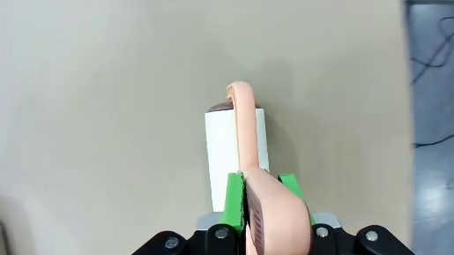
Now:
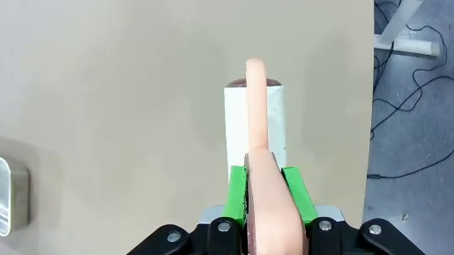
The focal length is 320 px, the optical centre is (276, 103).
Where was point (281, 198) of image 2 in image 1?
moved
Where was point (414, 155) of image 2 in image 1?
[452, 115]
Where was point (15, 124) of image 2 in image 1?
out of view
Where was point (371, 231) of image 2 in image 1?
on the gripper
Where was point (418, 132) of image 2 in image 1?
[453, 89]
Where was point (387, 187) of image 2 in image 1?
[426, 155]
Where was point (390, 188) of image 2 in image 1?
[429, 155]
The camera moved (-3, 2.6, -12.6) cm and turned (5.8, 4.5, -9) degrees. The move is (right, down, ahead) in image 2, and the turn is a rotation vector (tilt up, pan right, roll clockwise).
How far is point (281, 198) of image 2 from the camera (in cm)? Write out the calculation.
Match in image 1: it moved, so can't triangulate
Estimated depth ≈ 11.8 cm
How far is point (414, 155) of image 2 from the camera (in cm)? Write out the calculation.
Match in image 1: (452, 115)
Lens distortion: too large to triangulate
Estimated depth ≈ 106.1 cm
